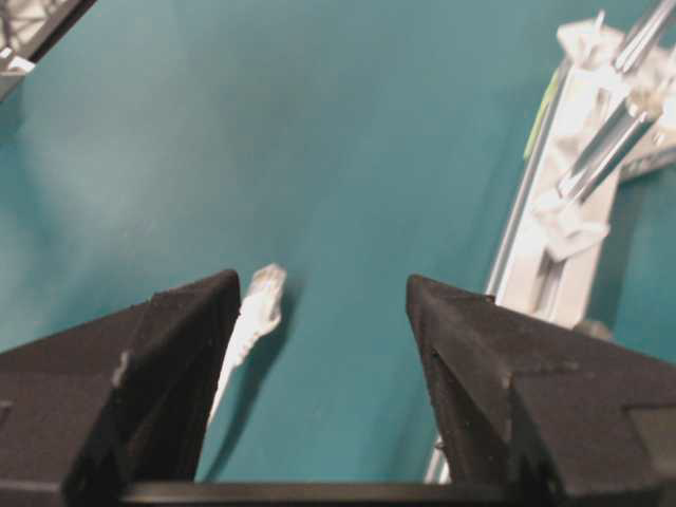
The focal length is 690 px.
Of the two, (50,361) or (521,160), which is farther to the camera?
(521,160)

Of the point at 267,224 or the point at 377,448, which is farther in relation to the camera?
the point at 267,224

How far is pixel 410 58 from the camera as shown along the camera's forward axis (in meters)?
0.304

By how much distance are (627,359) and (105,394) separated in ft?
0.205

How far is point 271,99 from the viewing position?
28.5cm

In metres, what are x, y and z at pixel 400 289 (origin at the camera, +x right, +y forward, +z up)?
(0.025, 0.252, -0.010)

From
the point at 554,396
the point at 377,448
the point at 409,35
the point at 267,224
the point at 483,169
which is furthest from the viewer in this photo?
the point at 409,35

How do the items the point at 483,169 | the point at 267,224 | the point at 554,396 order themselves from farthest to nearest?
the point at 483,169, the point at 267,224, the point at 554,396

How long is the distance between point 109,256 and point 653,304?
0.203 metres

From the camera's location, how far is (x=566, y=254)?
0.751 feet

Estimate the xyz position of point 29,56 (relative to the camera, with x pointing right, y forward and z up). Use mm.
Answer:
(-124, 279, 84)

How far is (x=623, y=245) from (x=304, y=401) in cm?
14.2

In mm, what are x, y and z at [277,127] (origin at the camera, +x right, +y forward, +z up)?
(-23, 279, 55)

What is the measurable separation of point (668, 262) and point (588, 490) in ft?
0.771

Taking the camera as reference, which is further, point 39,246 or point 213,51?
point 213,51

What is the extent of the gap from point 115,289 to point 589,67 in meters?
0.199

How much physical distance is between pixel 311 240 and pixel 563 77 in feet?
0.395

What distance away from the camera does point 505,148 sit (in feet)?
0.941

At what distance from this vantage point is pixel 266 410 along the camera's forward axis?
22.7 cm

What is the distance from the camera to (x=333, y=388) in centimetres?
23.3

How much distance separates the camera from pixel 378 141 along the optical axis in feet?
0.923

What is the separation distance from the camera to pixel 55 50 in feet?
0.926

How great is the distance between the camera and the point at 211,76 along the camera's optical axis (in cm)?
28.6
